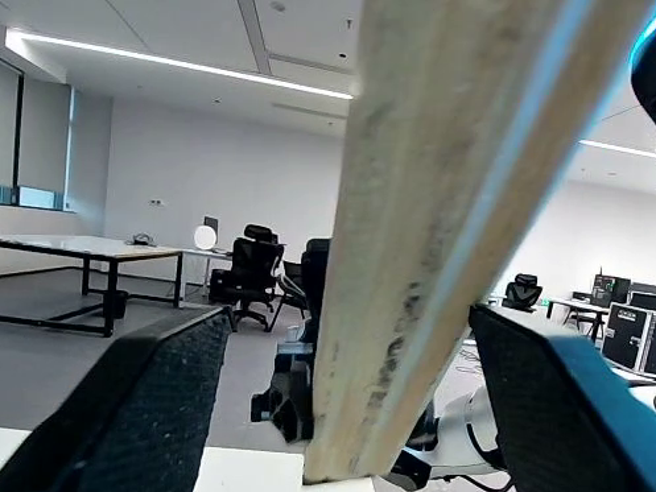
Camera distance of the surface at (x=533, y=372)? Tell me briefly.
That's 6.6 centimeters.
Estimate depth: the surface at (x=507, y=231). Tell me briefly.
Looks like 8.5 centimeters.
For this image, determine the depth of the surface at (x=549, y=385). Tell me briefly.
Close to 6.1 centimeters.
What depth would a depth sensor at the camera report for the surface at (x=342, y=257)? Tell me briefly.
Estimated at 9.4 centimeters.
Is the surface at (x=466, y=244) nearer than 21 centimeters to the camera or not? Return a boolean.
true
